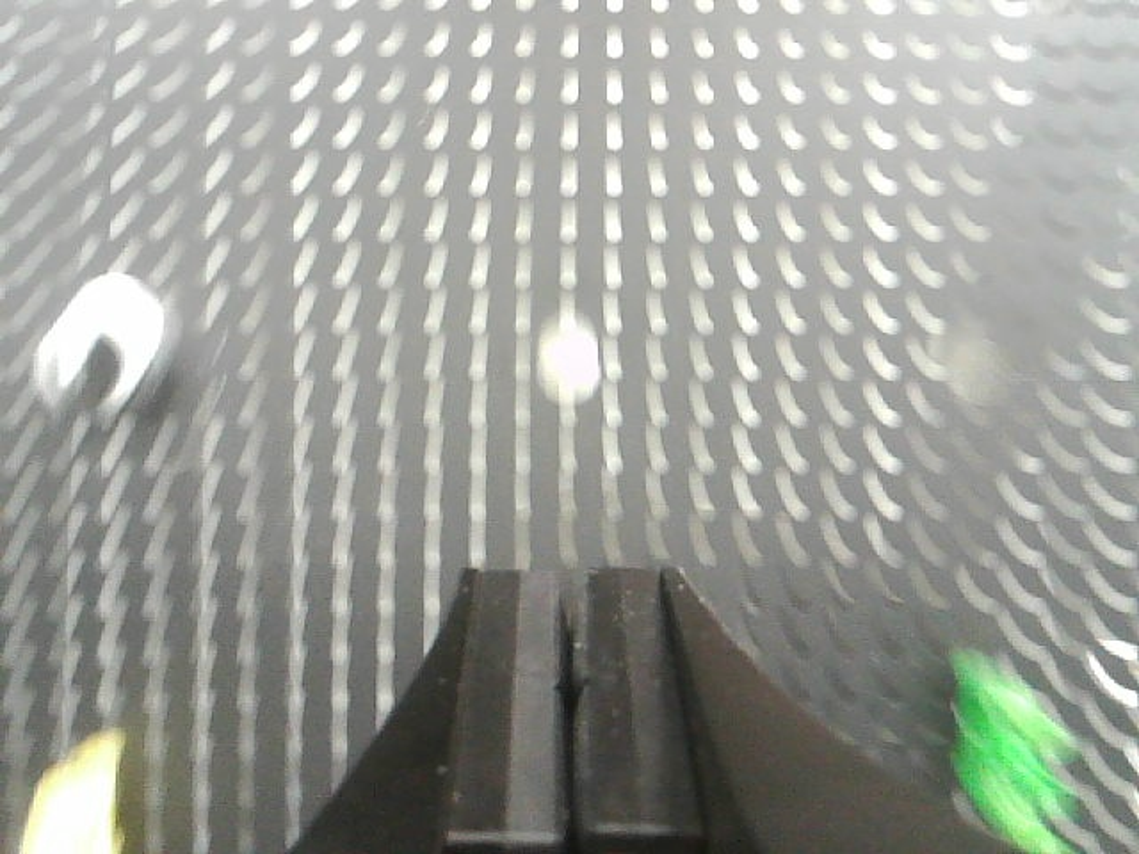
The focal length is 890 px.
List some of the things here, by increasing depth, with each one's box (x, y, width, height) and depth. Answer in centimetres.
- green plastic object: [952, 649, 125, 205]; 29.9 cm
- yellow object: [20, 729, 105, 125]; 31.1 cm

